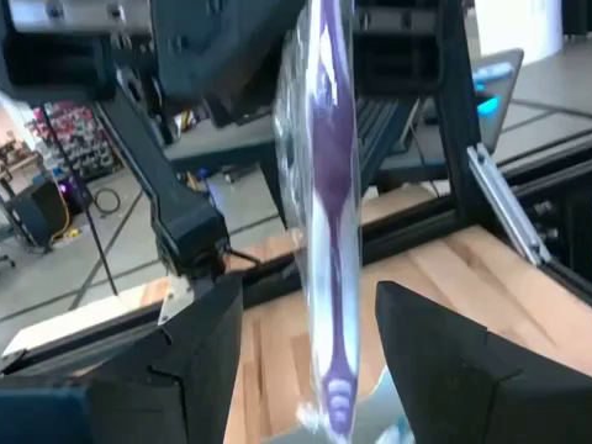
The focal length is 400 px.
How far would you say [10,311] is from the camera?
2.875 meters

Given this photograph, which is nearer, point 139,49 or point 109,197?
point 139,49

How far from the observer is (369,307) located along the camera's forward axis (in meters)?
0.464

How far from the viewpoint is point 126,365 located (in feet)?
0.196

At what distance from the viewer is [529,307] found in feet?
1.285

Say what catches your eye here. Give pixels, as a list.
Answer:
- clear wrapper [331, 222]

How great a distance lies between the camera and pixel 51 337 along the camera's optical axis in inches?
24.33

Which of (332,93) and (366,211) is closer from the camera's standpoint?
(332,93)

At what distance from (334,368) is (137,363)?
81mm

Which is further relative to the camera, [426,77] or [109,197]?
[109,197]

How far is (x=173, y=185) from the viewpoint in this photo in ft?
1.571

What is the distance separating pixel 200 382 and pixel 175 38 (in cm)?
11.7

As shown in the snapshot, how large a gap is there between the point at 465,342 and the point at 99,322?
664 mm

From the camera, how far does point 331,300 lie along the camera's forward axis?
122 mm

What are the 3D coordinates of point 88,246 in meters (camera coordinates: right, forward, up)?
(-1.917, 3.562, -0.222)

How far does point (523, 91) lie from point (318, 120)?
4108mm

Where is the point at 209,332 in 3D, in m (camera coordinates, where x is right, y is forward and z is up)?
(-0.016, 0.073, -0.020)

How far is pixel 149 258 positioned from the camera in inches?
113.55
